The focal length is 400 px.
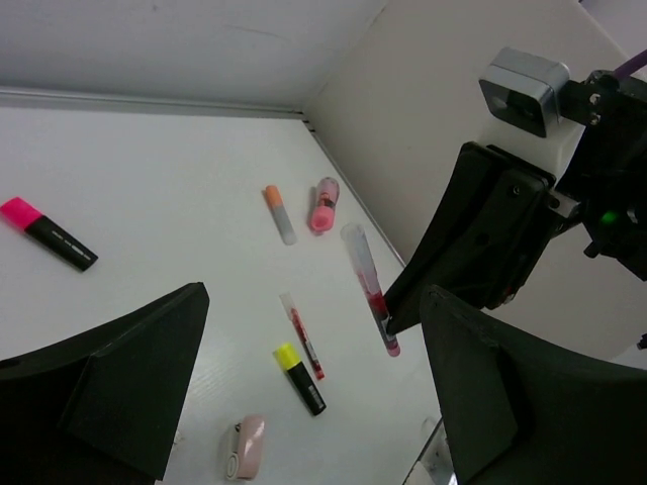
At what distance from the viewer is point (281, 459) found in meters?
0.479

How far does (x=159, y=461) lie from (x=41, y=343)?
0.362 m

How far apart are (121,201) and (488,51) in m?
0.730

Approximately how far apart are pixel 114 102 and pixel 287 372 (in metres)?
0.492

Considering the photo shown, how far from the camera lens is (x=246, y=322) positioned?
1.815 feet

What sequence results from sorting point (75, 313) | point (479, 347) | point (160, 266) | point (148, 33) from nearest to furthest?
point (479, 347), point (75, 313), point (160, 266), point (148, 33)

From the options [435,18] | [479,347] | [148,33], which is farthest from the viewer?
[435,18]

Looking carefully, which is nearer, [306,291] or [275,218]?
[306,291]

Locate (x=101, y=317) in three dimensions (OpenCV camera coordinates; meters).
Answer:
(-0.248, 0.083, 0.432)

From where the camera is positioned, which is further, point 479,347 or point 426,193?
point 426,193

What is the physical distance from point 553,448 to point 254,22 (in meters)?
0.785

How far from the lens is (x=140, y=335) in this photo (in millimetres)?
99

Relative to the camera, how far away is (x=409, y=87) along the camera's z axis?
891 millimetres

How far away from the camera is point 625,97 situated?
9.45 inches

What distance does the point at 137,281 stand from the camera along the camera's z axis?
482mm

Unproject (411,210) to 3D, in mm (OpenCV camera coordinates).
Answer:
(203, -77, 950)

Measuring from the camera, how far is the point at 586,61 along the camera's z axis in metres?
0.702

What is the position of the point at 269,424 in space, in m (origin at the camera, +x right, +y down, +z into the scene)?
(-0.072, 0.228, 0.492)

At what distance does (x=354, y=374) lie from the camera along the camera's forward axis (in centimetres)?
63.3

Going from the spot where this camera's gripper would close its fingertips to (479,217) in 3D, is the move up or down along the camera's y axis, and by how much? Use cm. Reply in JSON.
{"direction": "up", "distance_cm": 3.4}

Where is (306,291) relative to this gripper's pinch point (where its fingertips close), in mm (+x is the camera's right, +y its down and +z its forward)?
(-27, 63, 515)

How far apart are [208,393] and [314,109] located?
0.788 meters

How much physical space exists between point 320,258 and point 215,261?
0.719 feet

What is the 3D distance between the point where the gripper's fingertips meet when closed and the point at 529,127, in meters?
0.174

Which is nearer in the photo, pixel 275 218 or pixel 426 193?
pixel 275 218

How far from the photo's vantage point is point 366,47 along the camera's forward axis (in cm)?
92.7

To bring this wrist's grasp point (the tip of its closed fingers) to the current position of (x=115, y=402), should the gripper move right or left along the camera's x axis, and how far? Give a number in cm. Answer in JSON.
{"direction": "left", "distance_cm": 4.0}
